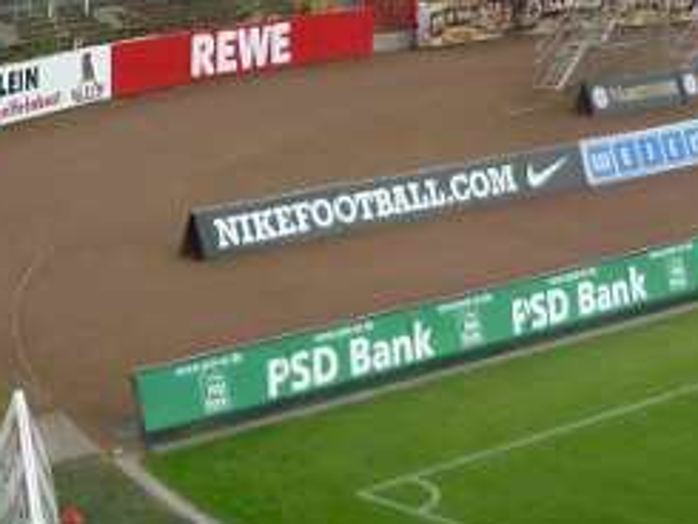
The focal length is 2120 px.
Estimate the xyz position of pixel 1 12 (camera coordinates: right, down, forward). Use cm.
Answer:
(-792, -569, 4770)

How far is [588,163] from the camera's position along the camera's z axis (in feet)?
124

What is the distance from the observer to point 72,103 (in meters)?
44.8

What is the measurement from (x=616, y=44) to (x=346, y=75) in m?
6.62

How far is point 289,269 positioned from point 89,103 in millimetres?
14685

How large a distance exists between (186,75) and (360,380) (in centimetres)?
2322

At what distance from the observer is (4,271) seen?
3150 cm

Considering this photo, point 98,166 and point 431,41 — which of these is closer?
point 98,166

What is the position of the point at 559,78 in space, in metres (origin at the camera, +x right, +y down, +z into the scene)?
(4.83, -4.25, 49.31)

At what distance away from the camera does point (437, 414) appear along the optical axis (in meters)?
25.4

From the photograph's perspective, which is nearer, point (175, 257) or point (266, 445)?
point (266, 445)

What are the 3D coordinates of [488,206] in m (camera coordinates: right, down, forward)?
(2.33, -0.94, 36.02)

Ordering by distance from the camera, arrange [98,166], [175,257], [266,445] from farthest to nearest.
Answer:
[98,166]
[175,257]
[266,445]

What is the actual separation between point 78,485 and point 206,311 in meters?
7.15

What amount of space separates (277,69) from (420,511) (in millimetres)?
29291

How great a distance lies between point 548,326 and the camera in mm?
28478

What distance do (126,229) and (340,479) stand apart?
12.2m

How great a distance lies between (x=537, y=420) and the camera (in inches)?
994

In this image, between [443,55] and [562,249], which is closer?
[562,249]

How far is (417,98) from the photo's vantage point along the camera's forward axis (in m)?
47.3

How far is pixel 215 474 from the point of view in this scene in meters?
23.2

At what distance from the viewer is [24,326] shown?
2872cm

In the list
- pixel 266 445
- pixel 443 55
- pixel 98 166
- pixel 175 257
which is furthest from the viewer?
pixel 443 55
